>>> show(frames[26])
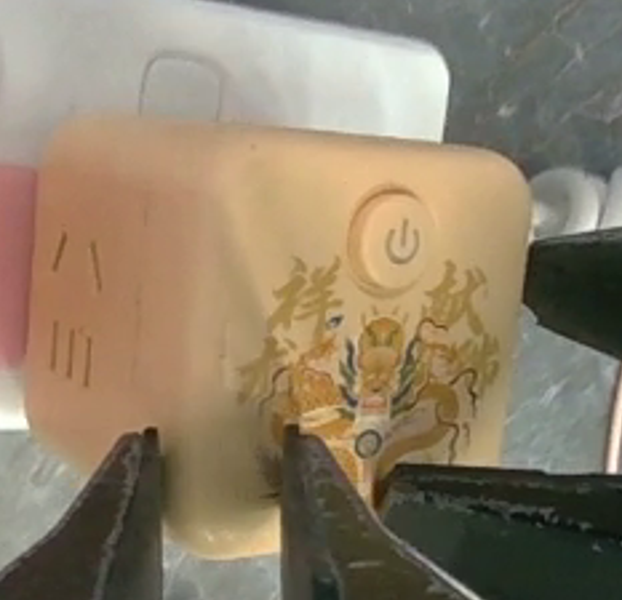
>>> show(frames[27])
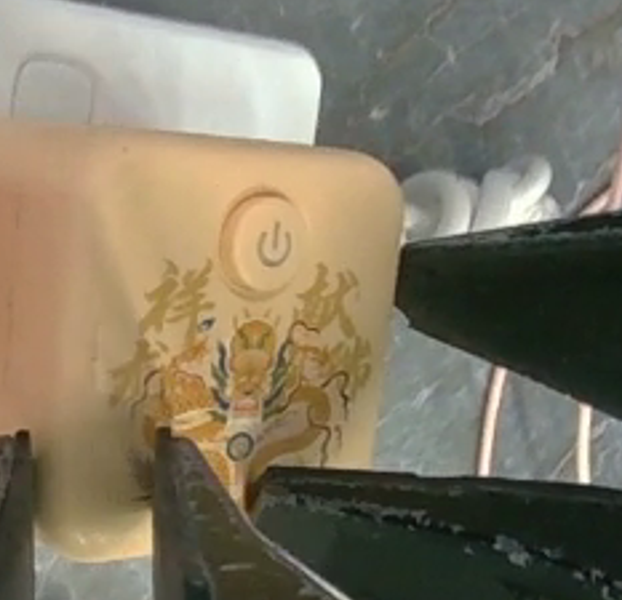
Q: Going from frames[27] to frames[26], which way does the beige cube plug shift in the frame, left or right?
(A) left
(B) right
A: B
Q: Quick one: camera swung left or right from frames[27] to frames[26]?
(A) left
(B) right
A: A
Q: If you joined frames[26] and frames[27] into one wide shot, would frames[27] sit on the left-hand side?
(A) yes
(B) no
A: B
